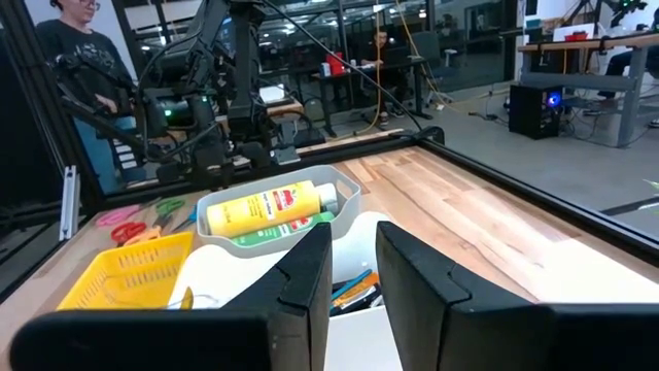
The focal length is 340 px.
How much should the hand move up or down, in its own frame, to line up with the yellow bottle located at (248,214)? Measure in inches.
down: 4.6
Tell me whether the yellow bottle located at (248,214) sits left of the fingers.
yes
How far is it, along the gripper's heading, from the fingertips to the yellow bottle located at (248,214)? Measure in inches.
10.5
